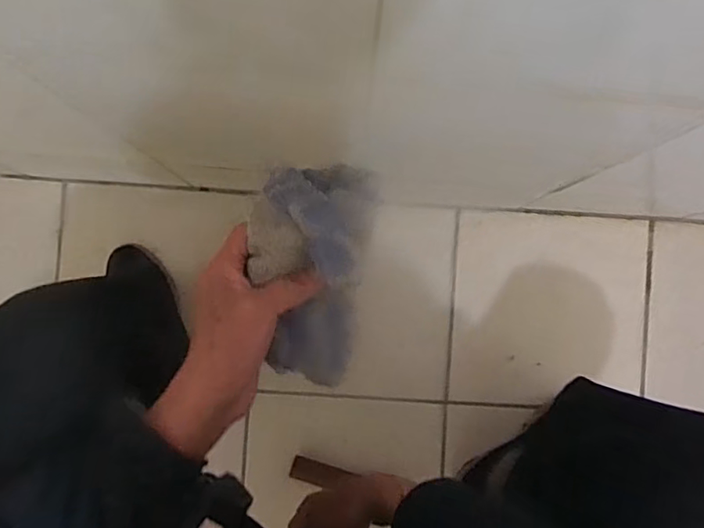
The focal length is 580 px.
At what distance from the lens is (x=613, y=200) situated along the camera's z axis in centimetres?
87.7

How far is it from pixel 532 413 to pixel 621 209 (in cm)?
34.4

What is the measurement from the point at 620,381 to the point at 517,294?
0.208 meters

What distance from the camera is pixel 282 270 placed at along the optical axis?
39.6 cm

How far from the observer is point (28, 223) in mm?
894

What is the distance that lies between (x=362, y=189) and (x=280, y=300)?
10.6cm

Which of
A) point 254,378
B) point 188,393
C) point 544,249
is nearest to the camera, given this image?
point 188,393

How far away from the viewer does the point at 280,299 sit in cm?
39.7

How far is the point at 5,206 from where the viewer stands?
0.893 m

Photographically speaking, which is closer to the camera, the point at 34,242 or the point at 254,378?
the point at 254,378

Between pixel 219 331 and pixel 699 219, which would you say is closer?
pixel 219 331

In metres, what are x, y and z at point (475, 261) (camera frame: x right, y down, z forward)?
(0.190, -0.003, 0.882)

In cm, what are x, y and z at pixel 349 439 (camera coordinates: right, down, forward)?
(-0.4, 27.2, 89.0)

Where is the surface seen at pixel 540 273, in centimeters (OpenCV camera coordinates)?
(29.0, 1.5, 88.1)

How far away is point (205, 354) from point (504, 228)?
60.8cm

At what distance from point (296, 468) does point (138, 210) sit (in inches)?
18.17

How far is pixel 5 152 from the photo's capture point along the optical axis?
88.3 cm

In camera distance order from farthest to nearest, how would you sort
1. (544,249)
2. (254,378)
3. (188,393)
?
(544,249)
(254,378)
(188,393)

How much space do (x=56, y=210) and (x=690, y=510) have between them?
0.894 meters

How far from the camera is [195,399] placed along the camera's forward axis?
0.373 m

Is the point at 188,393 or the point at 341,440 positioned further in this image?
the point at 341,440

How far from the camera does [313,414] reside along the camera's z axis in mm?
881

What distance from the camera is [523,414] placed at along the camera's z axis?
887 millimetres
